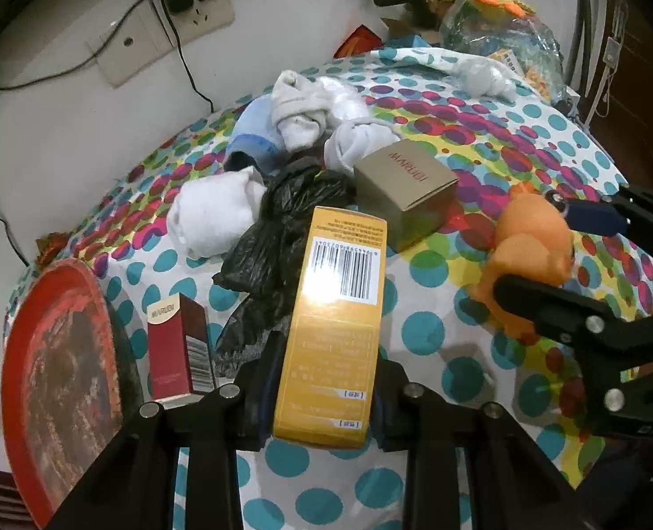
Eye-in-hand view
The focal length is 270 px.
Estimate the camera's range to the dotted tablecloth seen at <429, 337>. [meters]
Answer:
Roughly 0.137 m.
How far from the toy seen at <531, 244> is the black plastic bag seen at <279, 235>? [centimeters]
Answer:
Roughly 12.5 cm.
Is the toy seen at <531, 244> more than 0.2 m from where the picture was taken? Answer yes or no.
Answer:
No.
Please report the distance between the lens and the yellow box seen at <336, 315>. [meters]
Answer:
Roughly 0.088 m.
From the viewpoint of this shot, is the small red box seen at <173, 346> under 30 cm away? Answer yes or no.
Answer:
Yes.
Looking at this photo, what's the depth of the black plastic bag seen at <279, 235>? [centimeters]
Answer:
Roughly 14.7 cm.
